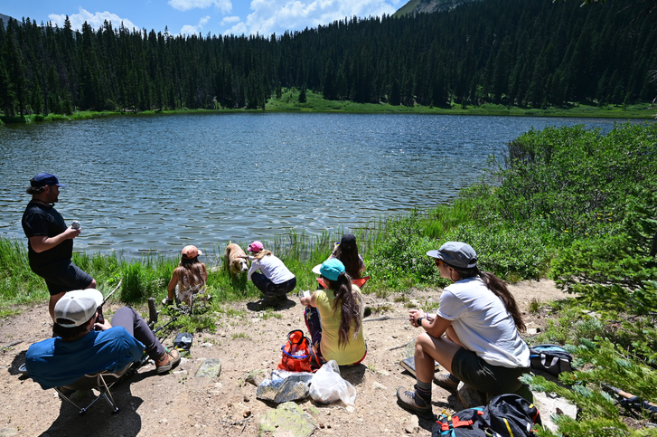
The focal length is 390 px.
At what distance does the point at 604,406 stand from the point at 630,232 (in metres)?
5.40

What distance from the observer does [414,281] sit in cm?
913

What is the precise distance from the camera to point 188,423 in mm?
4163

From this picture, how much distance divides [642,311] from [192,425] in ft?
15.0

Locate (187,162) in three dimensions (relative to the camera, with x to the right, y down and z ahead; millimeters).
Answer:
(-11404, -4496, 30498)

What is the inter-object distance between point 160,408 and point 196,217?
13.0 meters

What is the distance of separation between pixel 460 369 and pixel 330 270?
1785 millimetres

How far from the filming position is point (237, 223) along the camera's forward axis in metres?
15.9

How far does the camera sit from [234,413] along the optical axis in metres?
4.34

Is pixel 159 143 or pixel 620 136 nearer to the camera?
pixel 620 136

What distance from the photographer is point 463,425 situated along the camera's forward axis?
371cm

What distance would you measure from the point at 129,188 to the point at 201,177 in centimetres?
475

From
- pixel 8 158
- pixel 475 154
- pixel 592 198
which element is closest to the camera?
pixel 592 198

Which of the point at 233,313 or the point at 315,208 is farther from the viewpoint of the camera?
the point at 315,208

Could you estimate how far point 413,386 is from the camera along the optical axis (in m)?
5.13

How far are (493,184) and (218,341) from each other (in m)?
17.5

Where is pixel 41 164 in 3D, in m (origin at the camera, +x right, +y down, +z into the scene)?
(-21.83, -4.13, 27.51)

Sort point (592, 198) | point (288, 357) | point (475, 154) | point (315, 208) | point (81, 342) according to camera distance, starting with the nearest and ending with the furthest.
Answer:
point (81, 342) < point (288, 357) < point (592, 198) < point (315, 208) < point (475, 154)

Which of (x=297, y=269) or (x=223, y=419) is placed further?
(x=297, y=269)

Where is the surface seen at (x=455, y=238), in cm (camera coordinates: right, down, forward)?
(326, 53, 1083)

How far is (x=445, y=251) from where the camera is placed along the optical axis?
4372 millimetres

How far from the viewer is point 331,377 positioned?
4725mm

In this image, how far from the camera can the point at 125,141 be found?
139 ft
